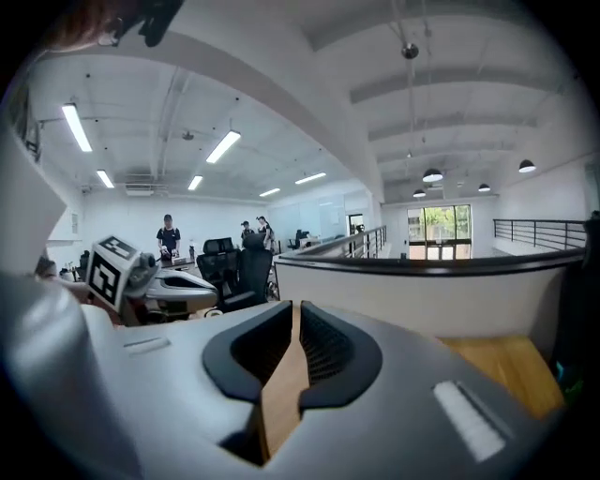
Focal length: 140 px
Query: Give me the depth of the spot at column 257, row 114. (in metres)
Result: 2.472
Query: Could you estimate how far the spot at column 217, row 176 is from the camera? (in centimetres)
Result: 521.3
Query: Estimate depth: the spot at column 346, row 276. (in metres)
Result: 0.562
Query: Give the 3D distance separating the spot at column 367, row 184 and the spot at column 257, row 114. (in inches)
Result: 122.8
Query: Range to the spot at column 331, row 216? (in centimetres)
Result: 557.9
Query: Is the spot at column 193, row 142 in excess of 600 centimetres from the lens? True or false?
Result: false
